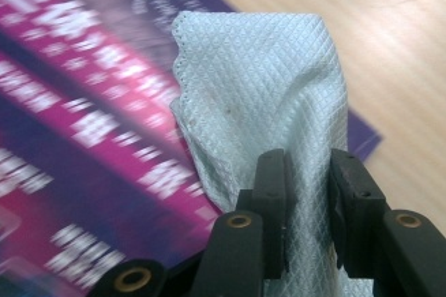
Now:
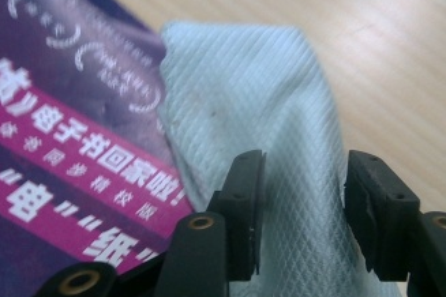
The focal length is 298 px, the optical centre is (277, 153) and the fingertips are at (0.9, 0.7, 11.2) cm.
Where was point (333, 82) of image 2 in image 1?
[374, 52]
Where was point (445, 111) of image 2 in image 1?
out of view
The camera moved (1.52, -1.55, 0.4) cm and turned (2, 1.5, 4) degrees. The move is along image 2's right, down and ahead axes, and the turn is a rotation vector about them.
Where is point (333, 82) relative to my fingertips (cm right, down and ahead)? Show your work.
In image 1: (374, 52)
Lens distortion: small
With the camera's turn undone = (374, 52) rotated by (-2, -1.5, -4) degrees = (358, 58)
Shift in x = 358 - 333 = 25 px
Pixels from centre = 358 - 277 = 81 px
Depth = (focal length * move right - pixels from centre * move ahead) / shift = (298 * 1.52 - 81 * 0.4) / 25 = (452.96 - 32.4) / 25 = 420.56 / 25 = 16.8 cm
Right of the camera = (x - centre x) * depth / focal length = (333 - 277) * 16.8 / 298 = 3.2 cm
Down from the camera = (y - centre y) * depth / focal length = (82 - 153) * 16.8 / 298 = -4.0 cm
Offset = (right, down, depth) - fingertips = (3.2, -4.0, 16.8) - (0.9, 0.7, 11.2) = (2.3, -4.7, 5.6) cm
Between the fingers? no
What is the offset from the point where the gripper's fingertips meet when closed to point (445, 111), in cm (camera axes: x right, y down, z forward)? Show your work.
In image 1: out of view, so can't triangulate
Depth ~ 17.1 cm
Right of the camera = (x - centre x) * depth / focal length = (445 - 277) * 17.1 / 298 = 9.6 cm
Down from the camera = (y - centre y) * depth / focal length = (111 - 153) * 17.1 / 298 = -2.4 cm
Offset = (right, down, depth) - fingertips = (9.6, -2.4, 17.1) - (0.9, 0.7, 11.2) = (8.7, -3.1, 5.9) cm
Between the fingers? no
